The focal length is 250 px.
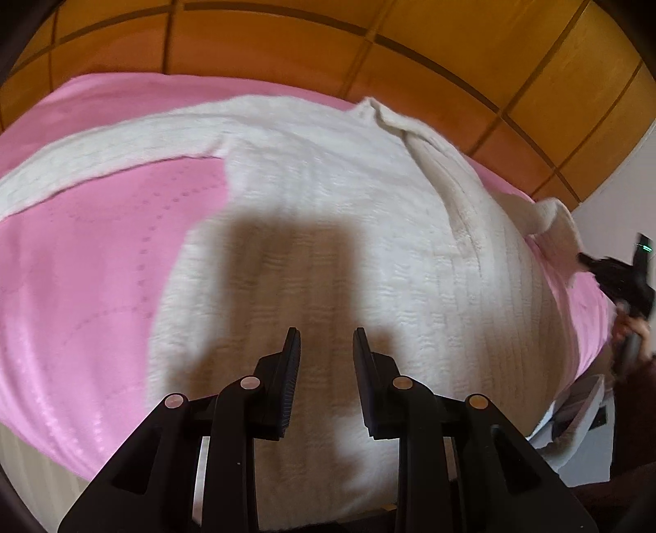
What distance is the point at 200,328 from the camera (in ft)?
0.383

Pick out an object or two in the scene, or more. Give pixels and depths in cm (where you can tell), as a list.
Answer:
- pink sheet [82,267]
- white knit sweater [328,197]: 19.4 cm
- wooden panelled wall [287,45]

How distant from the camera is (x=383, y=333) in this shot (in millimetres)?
143

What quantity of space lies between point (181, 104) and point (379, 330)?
0.356 meters

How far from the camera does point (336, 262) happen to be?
16.2 centimetres

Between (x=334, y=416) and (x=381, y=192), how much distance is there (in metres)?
0.187

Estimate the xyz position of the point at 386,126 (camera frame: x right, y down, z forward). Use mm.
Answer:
(84, -214, 313)

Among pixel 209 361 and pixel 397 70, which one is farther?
pixel 397 70

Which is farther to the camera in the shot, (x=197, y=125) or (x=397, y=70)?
(x=397, y=70)

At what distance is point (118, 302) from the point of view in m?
0.116

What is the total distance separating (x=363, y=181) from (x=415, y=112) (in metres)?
0.369

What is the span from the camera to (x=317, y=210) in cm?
18.4

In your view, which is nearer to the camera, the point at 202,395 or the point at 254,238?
the point at 202,395

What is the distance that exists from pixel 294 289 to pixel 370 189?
0.414 feet

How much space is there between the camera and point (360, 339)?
106mm

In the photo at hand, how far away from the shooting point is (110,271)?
0.398 feet

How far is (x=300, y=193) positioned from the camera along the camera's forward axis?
0.186 metres

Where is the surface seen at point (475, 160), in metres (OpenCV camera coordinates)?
(0.393, -0.306, 0.543)
